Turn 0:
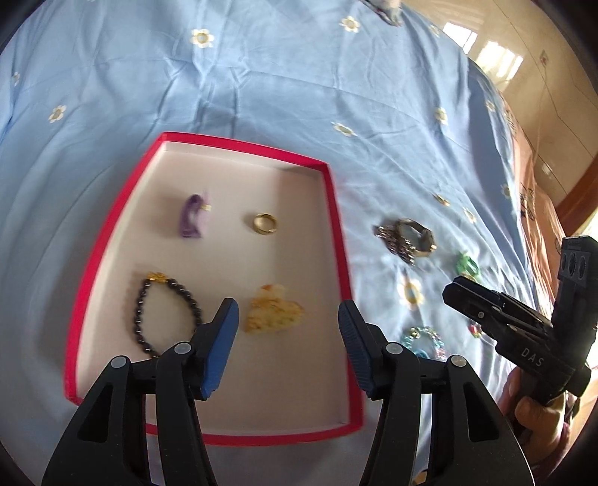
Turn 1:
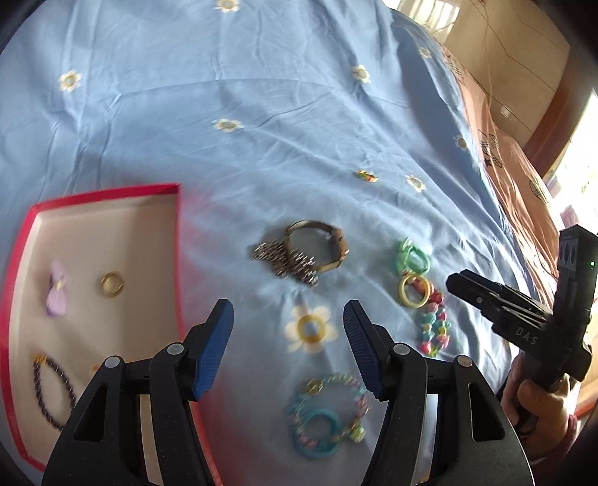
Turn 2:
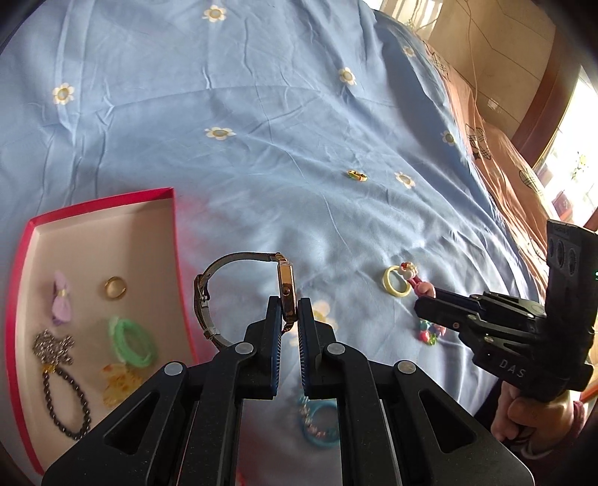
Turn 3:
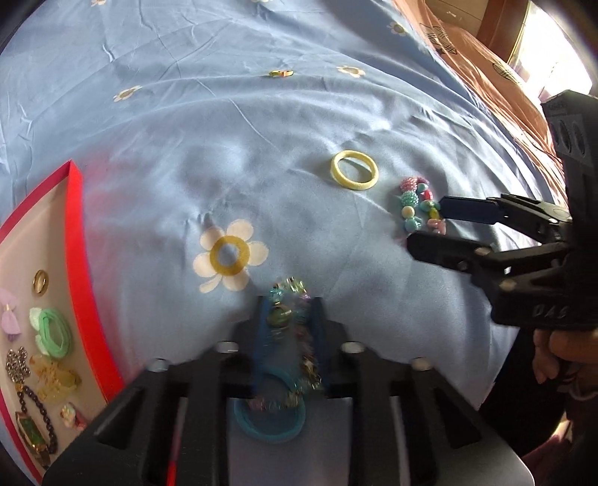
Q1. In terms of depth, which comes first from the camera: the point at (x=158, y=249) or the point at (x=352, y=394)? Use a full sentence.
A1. Of the point at (x=158, y=249) and the point at (x=352, y=394), the lower depth value goes to the point at (x=352, y=394).

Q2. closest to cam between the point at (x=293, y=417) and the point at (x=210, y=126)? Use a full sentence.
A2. Comparing how far the point at (x=293, y=417) and the point at (x=210, y=126) are from the camera, the nearer is the point at (x=293, y=417).

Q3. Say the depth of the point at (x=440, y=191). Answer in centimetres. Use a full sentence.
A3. From the lens, the point at (x=440, y=191) is about 16.5 cm away.

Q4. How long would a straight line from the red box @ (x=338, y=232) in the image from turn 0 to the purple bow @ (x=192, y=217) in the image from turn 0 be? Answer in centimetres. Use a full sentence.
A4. The straight-line distance between the red box @ (x=338, y=232) in the image from turn 0 and the purple bow @ (x=192, y=217) in the image from turn 0 is 13.8 cm.

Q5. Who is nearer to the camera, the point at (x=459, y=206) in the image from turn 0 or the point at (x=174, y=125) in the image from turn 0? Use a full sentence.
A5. Of the point at (x=459, y=206) in the image from turn 0 and the point at (x=174, y=125) in the image from turn 0, nearest the camera position is the point at (x=174, y=125) in the image from turn 0.

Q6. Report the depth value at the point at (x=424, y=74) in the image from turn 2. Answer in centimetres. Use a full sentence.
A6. The point at (x=424, y=74) in the image from turn 2 is at a depth of 44.6 cm.

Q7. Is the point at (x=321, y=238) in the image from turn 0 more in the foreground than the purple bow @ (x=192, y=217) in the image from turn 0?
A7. No.

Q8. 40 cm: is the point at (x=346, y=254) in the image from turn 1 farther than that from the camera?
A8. No.

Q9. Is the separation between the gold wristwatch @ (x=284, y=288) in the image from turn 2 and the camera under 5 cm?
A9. No.

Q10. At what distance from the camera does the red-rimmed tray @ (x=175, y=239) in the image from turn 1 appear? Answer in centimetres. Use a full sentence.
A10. The red-rimmed tray @ (x=175, y=239) in the image from turn 1 lies at roughly 19.0 cm from the camera.

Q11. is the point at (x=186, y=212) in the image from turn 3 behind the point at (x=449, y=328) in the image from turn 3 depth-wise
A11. Yes.

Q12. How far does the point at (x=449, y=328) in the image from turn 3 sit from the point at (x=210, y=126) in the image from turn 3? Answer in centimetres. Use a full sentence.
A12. In the real scene, the point at (x=210, y=126) in the image from turn 3 and the point at (x=449, y=328) in the image from turn 3 are separated by 24.3 cm, point to point.

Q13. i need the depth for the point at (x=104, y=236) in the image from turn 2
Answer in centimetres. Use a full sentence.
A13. From the lens, the point at (x=104, y=236) in the image from turn 2 is about 19.1 cm away.

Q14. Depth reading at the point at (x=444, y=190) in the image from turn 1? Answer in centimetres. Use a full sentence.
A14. The estimated depth of the point at (x=444, y=190) in the image from turn 1 from the camera is 43.4 cm.

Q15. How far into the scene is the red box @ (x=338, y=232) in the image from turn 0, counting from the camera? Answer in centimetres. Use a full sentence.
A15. The camera depth at the red box @ (x=338, y=232) in the image from turn 0 is 22.1 cm.

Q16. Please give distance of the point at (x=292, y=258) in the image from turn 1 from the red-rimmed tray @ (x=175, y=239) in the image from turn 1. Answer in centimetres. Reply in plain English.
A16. Straight-line distance, the point at (x=292, y=258) in the image from turn 1 to the red-rimmed tray @ (x=175, y=239) in the image from turn 1: 10.9 cm.

